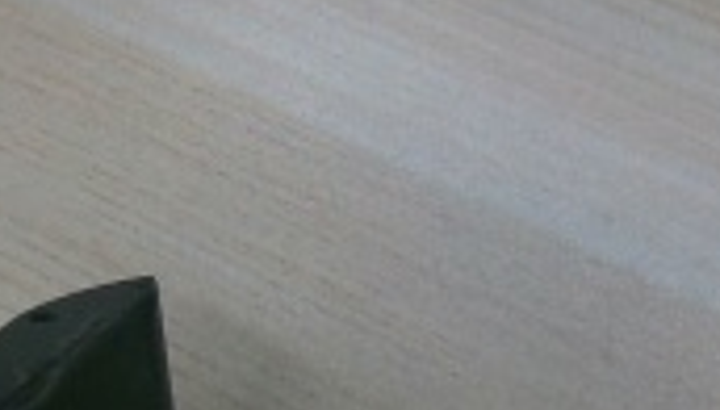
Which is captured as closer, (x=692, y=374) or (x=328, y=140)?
(x=692, y=374)

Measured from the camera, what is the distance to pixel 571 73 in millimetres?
118

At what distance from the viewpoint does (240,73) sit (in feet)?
0.416

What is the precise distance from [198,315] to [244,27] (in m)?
0.043

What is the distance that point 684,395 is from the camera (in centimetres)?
9.5

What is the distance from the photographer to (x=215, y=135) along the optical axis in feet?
0.401

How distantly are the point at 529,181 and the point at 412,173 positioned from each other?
15 millimetres

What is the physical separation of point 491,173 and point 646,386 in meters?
0.033

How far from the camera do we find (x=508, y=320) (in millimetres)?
103

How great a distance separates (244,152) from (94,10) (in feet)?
0.111

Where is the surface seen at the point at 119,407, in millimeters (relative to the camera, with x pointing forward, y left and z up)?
(77, 19, -16)

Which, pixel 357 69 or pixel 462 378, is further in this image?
pixel 357 69

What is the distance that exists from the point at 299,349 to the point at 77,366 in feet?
0.120

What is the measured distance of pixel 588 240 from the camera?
4.18 inches

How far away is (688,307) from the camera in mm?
100

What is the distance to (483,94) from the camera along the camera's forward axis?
11.9cm

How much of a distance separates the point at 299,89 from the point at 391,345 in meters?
0.039

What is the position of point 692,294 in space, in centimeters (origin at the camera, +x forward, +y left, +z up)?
(10.0, -3.8, -1.0)

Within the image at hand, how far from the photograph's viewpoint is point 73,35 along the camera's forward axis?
135mm

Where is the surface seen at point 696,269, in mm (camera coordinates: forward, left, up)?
(102, -39, -8)

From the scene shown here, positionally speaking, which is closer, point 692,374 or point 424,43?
point 692,374
